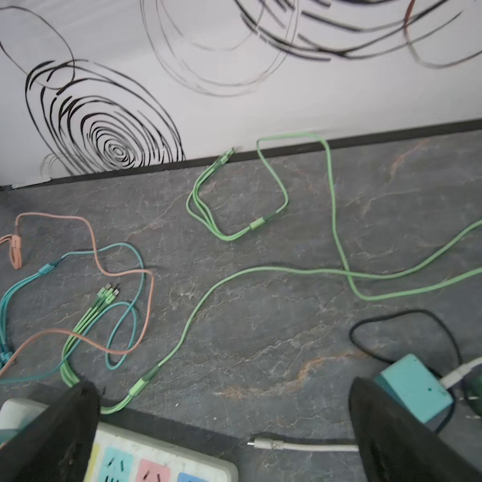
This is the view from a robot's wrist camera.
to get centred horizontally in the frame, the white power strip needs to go right.
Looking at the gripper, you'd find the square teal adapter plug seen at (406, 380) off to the right in this shot.
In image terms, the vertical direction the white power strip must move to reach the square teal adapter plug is up.
